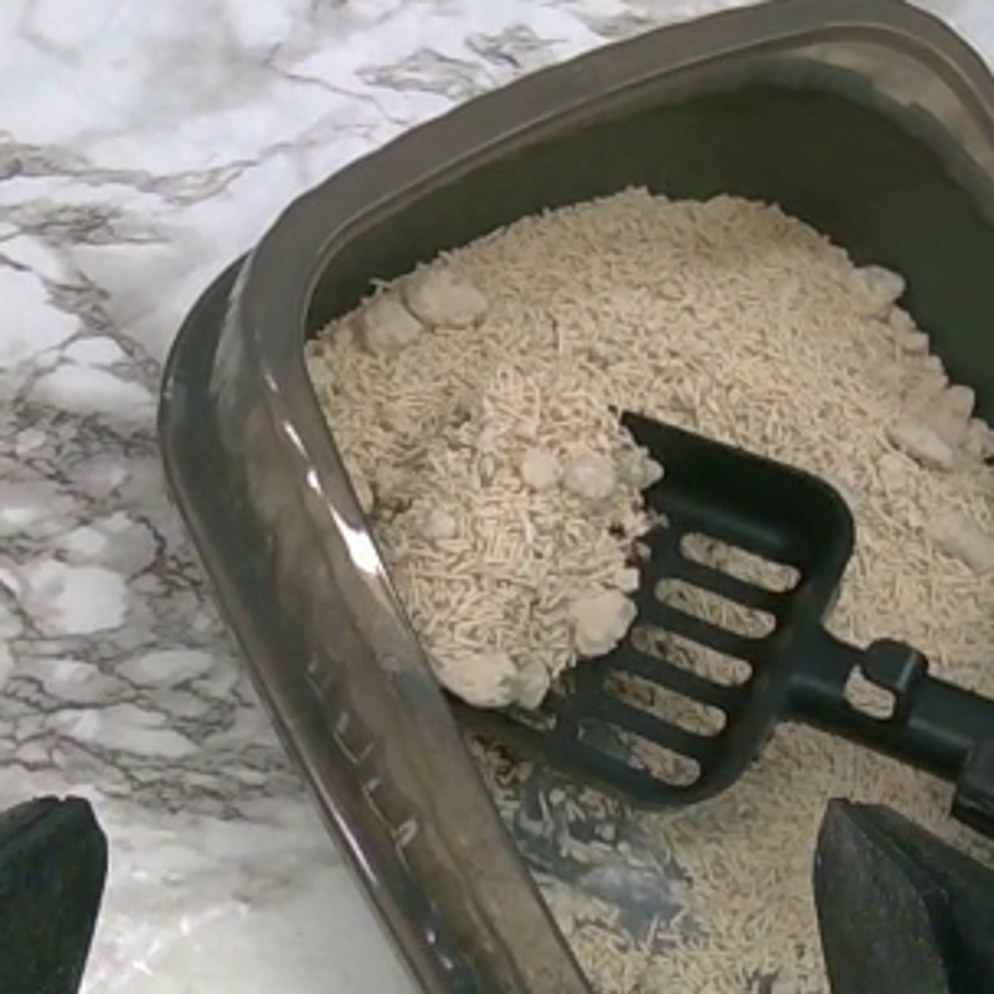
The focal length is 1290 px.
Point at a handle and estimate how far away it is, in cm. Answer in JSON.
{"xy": [940, 720], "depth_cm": 30.4}
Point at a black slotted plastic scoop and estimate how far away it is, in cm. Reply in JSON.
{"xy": [642, 727], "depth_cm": 33.8}
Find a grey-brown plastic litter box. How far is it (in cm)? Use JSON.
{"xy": [845, 112], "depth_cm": 36.3}
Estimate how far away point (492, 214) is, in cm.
37.2
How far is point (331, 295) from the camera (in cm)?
35.5
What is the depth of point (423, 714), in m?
0.281
